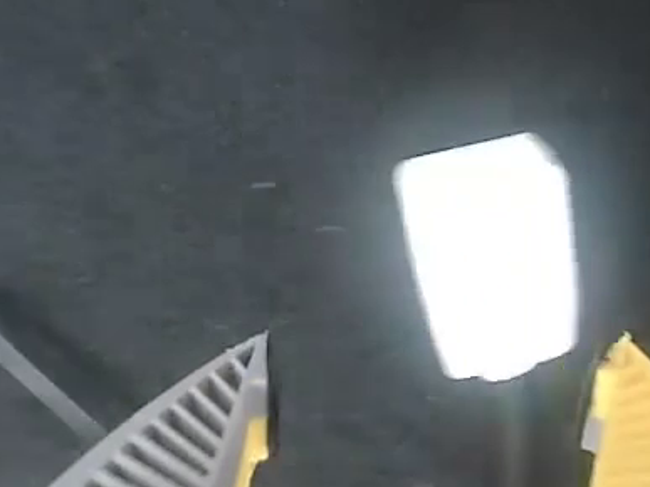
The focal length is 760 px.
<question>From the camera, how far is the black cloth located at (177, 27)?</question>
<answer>Somewhere near 147 millimeters.</answer>
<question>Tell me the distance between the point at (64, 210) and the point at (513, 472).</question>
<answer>roughly 133 millimeters</answer>
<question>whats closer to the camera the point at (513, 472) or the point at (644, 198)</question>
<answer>The point at (644, 198) is nearer the lens.</answer>
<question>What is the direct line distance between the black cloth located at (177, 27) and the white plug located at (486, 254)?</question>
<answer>81 millimeters</answer>
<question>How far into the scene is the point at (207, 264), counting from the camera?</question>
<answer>Depth: 172 millimeters.</answer>
